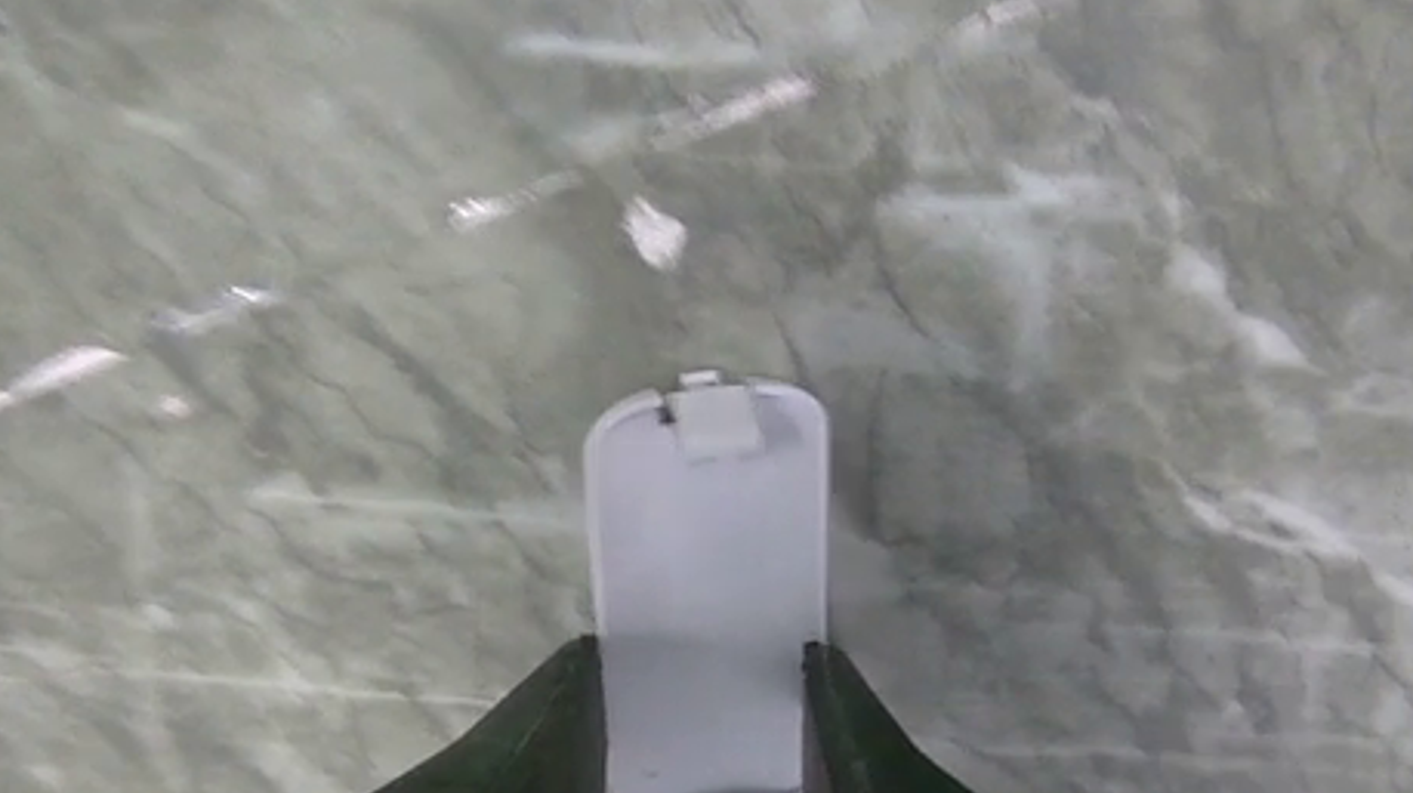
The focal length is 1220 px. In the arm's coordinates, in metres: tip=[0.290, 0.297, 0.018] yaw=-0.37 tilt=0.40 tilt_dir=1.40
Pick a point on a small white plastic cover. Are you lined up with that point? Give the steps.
Small white plastic cover: at (701, 476)
Spot straight below the gripper: (699, 668)
Offset right in the image ≈ 0.001 m
Offset up in the image ≈ 0.026 m
Image right, in the arm's axes = (cos(yaw), sin(yaw)) = (cos(-0.37), sin(-0.37)) = (0.932, -0.362)
Image up, in the arm's axes = (-sin(yaw), cos(yaw)) = (0.362, 0.932)
Move = offset right × image right + offset up × image up = 0.001 × (0.932, -0.362) + 0.026 × (0.362, 0.932) = (0.010, 0.024) m
Target = tip + move = (0.290, 0.297) + (0.010, 0.024) = (0.300, 0.321) m
Distance to move = √(0.010² + 0.024²) = 0.026 m
Lined up (within 0.02 m)? 0.026 ≥ 0.02, so no
